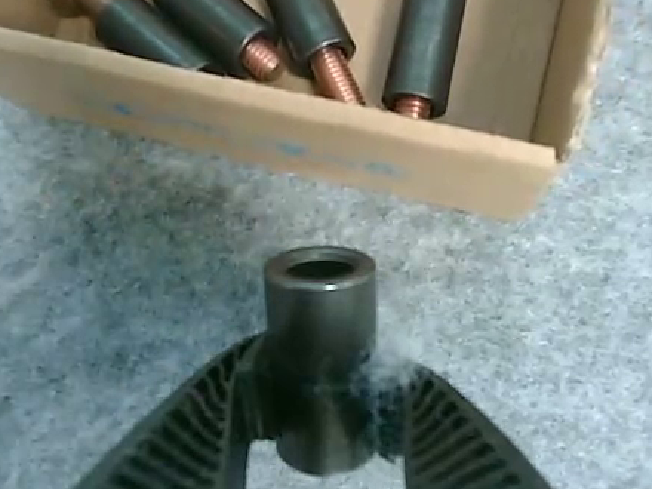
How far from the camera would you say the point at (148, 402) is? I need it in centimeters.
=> 18.4 cm
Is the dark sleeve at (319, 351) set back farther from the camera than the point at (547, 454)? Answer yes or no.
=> no
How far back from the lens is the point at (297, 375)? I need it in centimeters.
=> 10.1 cm
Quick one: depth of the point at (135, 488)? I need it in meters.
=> 0.086 m
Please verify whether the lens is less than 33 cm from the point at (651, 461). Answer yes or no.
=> yes
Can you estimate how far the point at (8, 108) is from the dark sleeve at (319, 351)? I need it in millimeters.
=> 153 mm
